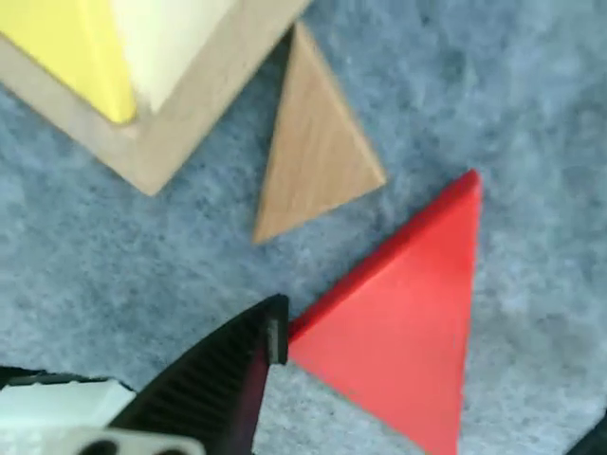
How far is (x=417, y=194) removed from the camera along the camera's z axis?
9.5 centimetres

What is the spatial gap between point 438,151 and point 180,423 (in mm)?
73

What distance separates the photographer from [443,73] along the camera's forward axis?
8.2 cm

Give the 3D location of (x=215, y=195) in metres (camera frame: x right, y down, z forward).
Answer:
(-0.023, -0.008, 0.101)

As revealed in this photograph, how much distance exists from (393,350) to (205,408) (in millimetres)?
54

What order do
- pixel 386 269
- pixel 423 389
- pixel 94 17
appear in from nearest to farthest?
pixel 94 17 < pixel 386 269 < pixel 423 389

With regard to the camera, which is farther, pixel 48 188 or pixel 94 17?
pixel 48 188

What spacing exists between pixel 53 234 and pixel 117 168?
0.035 meters

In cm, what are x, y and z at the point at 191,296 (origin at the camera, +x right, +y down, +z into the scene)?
(-3.4, 1.9, 11.8)

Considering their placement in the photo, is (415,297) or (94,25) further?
(415,297)

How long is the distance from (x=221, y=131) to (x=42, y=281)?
0.241 feet

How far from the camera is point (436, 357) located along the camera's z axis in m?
0.116

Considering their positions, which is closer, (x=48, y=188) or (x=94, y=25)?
(x=94, y=25)

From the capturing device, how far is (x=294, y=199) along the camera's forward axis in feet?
0.312

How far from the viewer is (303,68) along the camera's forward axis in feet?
0.260

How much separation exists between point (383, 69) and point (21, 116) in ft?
0.269

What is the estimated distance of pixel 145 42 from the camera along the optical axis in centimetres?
8.3

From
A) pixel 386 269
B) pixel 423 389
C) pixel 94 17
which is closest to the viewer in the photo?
pixel 94 17

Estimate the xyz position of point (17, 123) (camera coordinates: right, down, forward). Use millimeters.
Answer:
(-68, -24, 99)

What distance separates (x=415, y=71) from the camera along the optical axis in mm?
82

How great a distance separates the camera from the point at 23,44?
8.1 centimetres

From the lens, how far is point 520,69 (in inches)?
3.16

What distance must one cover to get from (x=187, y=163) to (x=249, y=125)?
0.018 metres
